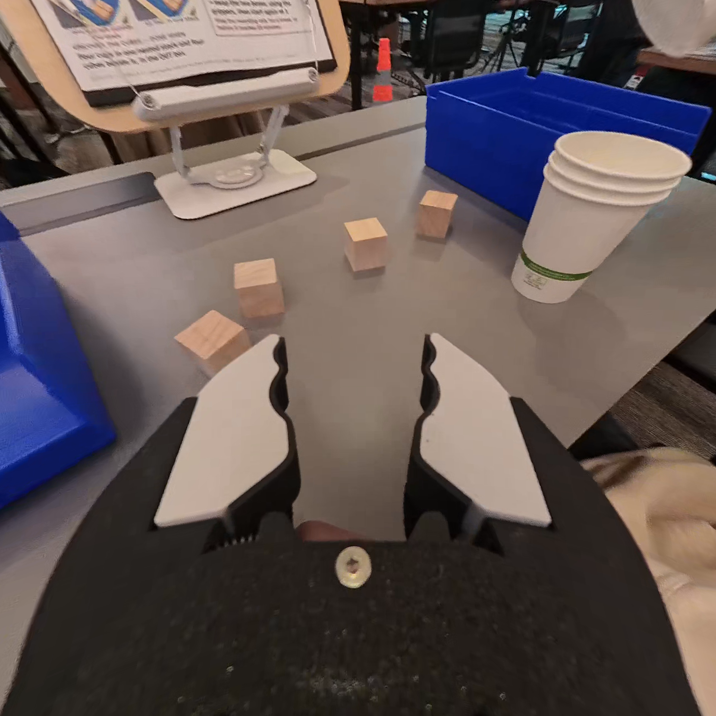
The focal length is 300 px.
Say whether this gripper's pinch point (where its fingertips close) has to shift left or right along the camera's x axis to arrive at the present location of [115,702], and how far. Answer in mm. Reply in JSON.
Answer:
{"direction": "left", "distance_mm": 28}

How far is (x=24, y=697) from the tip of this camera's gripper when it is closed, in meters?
0.125

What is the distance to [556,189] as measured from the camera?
0.237 meters

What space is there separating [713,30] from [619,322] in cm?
20.5

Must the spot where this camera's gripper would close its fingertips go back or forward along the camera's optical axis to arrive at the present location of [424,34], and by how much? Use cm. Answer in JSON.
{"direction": "forward", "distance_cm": 229.9}

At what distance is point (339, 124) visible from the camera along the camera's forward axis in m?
0.648

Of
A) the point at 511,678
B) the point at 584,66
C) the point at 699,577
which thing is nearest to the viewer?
the point at 511,678

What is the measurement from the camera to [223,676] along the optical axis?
0.126 ft

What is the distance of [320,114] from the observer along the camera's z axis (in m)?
2.978

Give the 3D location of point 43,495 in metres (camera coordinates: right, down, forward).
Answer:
(-0.213, 0.093, 0.204)

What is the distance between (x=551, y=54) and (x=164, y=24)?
3820mm

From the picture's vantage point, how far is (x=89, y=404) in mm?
200

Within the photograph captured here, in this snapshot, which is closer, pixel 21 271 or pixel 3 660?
pixel 3 660

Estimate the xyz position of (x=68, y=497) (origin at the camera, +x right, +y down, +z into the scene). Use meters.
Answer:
(-0.196, 0.094, 0.203)

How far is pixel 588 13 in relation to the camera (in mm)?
2531

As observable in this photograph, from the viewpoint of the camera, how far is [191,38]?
31.0 centimetres

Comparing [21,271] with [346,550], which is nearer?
[346,550]

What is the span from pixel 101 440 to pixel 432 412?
9.17 inches

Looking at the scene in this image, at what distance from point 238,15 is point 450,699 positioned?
1.722ft

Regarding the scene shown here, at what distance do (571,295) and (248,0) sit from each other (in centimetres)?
46.9

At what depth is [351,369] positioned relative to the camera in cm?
26.4

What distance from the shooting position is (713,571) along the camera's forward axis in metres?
0.220

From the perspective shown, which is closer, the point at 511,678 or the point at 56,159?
the point at 511,678

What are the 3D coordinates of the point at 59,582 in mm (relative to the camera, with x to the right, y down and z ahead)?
(-50, 38, 51)

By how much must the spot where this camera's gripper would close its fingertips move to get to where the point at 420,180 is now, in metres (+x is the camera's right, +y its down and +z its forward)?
(0.101, -0.275, 0.339)

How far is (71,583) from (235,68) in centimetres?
46.7

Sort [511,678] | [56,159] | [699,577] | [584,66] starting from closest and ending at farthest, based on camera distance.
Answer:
[511,678]
[699,577]
[584,66]
[56,159]
